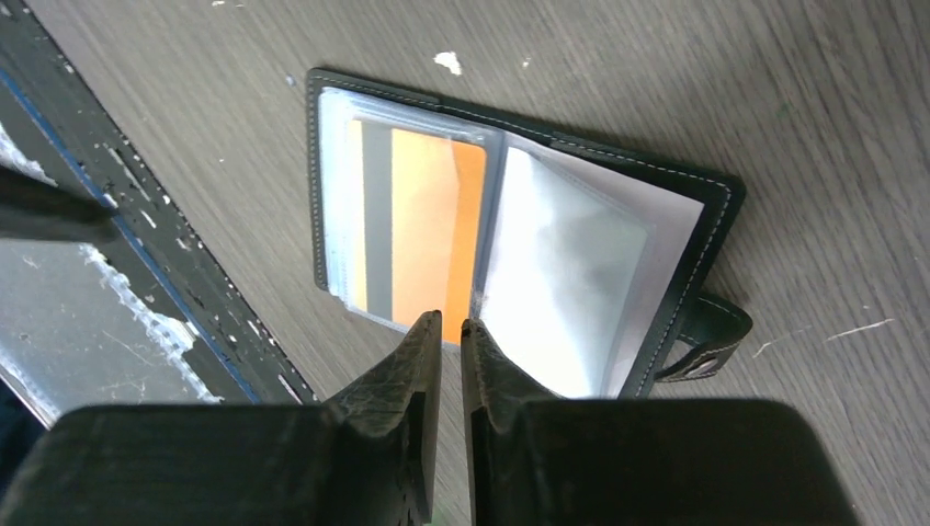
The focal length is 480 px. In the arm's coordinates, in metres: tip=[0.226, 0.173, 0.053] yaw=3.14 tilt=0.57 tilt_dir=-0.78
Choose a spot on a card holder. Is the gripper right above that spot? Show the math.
Card holder: at (544, 232)
Going straight down, the gripper lands at: (489, 278)
Error right in the picture ~ 0.020 m
Error up in the picture ~ 0.022 m
Picture right, in the arm's axes = (cos(yaw), sin(yaw)) = (cos(3.14), sin(3.14)) = (-1.000, 0.002)
Picture up, in the arm's axes = (-sin(yaw), cos(yaw)) = (-0.002, -1.000)
Move = error right * picture right + error up * picture up = 0.020 * (-1.000, 0.002) + 0.022 * (-0.002, -1.000) = (-0.020, -0.022) m
Target = tip + move = (0.226, 0.173) + (-0.020, -0.022) = (0.206, 0.151) m
Length of the move = sqrt((-0.020)**2 + (-0.022)**2) = 0.030 m
Lined up (within 0.02 m)? 0.030 >= 0.02, so no
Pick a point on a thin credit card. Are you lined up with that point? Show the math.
Thin credit card: at (415, 236)
Going straight down, the gripper lands at: (489, 278)
Error right in the picture ~ -0.030 m
Error up in the picture ~ 0.012 m
Picture right, in the arm's axes = (cos(yaw), sin(yaw)) = (cos(3.14), sin(3.14)) = (-1.000, 0.002)
Picture up, in the arm's axes = (-sin(yaw), cos(yaw)) = (-0.002, -1.000)
Move = error right * picture right + error up * picture up = -0.030 * (-1.000, 0.002) + 0.012 * (-0.002, -1.000) = (0.030, -0.012) m
Target = tip + move = (0.226, 0.173) + (0.030, -0.012) = (0.256, 0.161) m
Length of the move = sqrt(0.030**2 + (-0.012)**2) = 0.032 m
Lined up (within 0.02 m)? 0.032 >= 0.02, so no
